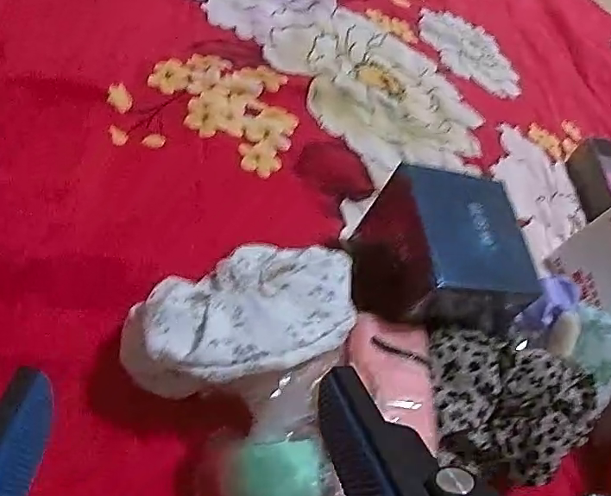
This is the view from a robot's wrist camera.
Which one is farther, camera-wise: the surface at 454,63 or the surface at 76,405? surface at 454,63
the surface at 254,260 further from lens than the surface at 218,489 yep
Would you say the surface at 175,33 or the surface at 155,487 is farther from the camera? surface at 175,33
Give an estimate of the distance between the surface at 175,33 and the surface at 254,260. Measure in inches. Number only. 7.6
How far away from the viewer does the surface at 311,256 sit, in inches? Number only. 9.3
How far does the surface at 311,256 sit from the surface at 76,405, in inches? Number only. 4.8
